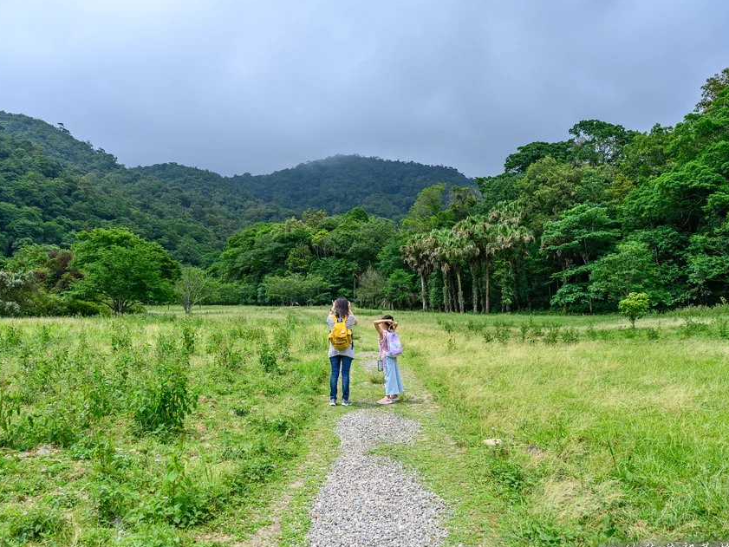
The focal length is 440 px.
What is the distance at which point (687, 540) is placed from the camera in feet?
11.7

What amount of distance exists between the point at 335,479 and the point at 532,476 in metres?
2.12

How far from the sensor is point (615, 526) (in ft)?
12.2

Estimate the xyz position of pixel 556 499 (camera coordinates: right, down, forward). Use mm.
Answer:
(1783, 2112, 4121)

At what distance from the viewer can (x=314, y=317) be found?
3518 cm

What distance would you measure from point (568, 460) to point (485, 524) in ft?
5.82

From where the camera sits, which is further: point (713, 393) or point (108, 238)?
point (108, 238)

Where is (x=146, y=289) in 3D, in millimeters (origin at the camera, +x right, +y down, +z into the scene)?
(-18101, 1300, 35604)

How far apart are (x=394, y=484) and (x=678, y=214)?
4383 centimetres

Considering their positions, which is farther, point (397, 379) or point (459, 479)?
point (397, 379)

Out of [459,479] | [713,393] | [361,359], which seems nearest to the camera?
[459,479]

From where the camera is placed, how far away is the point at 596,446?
18.1 feet

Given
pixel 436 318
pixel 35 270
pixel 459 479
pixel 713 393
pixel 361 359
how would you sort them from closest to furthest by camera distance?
pixel 459 479 → pixel 713 393 → pixel 361 359 → pixel 436 318 → pixel 35 270

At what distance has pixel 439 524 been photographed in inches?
153

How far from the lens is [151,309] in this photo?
50417 millimetres

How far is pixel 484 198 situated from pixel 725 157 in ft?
118

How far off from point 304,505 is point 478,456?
7.71 ft

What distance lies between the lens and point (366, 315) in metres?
42.2

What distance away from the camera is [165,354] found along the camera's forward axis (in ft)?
36.8

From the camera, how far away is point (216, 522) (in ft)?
12.8

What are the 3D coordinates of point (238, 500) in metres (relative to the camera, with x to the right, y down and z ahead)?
(-1.25, 2.26, 4.30)

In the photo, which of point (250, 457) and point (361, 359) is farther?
point (361, 359)

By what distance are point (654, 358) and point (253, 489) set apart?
12.1m
